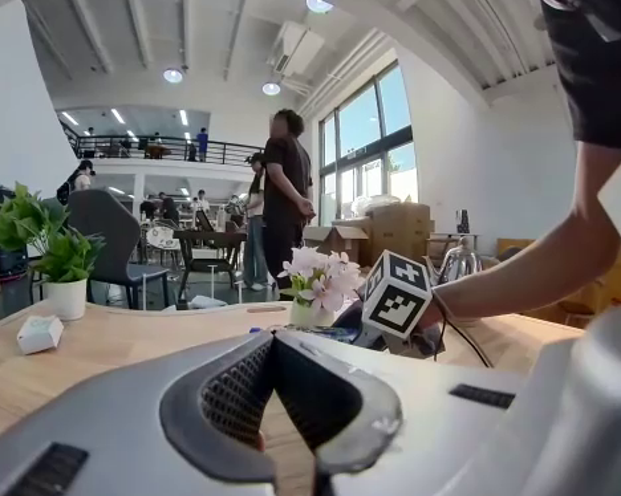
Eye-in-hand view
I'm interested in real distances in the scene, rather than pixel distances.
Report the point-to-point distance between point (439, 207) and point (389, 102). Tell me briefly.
I'd say 2.67 m.
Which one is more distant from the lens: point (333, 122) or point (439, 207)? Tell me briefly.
Probably point (333, 122).
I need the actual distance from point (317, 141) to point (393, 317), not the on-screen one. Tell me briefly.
They're about 6.75 m apart.
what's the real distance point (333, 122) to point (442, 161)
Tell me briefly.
The distance is about 3.93 m.
